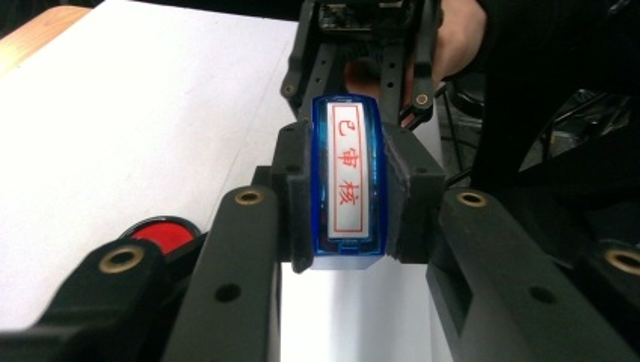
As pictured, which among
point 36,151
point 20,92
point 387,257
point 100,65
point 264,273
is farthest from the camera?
point 100,65

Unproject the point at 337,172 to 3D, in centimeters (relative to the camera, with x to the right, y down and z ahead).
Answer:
(0.6, -0.3, 10.5)

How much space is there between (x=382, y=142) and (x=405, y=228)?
0.032 m

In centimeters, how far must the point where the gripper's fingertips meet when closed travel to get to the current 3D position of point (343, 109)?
2.2

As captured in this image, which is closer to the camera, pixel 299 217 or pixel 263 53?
pixel 299 217

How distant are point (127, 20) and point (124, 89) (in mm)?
171

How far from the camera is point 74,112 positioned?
34.3cm

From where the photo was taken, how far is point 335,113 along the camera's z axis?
113mm

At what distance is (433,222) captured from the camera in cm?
8.4

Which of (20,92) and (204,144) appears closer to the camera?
(204,144)

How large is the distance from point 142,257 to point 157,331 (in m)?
0.014

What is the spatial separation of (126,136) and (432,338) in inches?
12.86

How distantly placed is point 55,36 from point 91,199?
12.31 inches

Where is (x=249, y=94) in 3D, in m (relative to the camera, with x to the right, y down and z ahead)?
(-0.081, -0.100, 0.376)

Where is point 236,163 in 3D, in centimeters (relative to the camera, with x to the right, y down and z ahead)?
(-7.9, -1.7, 31.0)

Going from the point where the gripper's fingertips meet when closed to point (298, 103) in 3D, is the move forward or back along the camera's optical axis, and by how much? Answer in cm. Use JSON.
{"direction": "forward", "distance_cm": 7.6}

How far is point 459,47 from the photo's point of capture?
8.23 inches

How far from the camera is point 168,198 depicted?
0.924 ft

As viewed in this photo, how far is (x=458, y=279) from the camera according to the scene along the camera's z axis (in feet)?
0.254

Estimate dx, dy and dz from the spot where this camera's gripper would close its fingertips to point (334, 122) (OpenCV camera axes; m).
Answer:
(0.000, -0.015, 0.004)

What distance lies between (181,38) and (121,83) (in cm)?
11.5

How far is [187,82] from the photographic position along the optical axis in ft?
1.263

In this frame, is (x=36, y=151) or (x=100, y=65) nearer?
(x=36, y=151)

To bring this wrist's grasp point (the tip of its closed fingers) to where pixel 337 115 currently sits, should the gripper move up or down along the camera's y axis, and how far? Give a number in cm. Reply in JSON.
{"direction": "up", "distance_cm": 1.8}

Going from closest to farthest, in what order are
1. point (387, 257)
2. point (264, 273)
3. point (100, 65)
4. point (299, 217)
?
point (264, 273), point (299, 217), point (387, 257), point (100, 65)

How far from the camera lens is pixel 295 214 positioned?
9.0 centimetres

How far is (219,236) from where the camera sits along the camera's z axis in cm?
6.7
